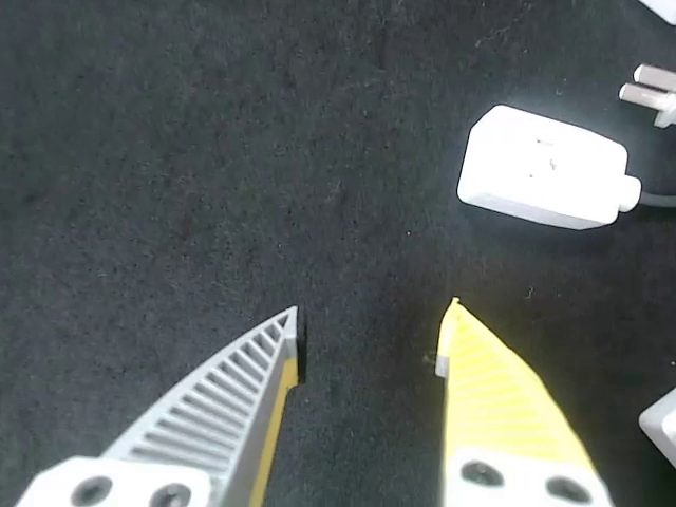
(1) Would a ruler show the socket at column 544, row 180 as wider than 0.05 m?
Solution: No
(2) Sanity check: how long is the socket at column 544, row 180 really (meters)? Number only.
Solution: 0.064
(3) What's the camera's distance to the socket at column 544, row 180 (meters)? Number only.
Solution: 0.151
